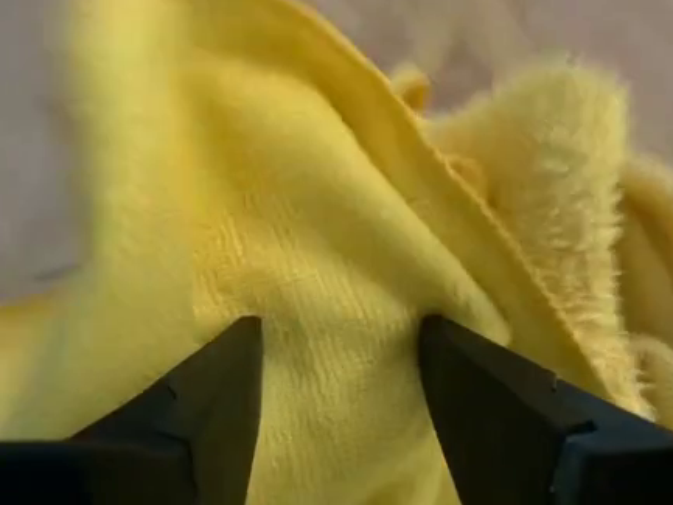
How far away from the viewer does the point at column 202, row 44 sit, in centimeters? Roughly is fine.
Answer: 12 centimeters
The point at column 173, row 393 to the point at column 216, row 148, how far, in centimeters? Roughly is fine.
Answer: 7 centimeters
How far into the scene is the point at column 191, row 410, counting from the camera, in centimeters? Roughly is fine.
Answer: 6 centimeters
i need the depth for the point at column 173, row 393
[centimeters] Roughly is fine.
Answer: 7 centimeters
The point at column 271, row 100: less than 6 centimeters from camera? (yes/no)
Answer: no
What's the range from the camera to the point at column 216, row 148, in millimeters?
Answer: 120 millimeters
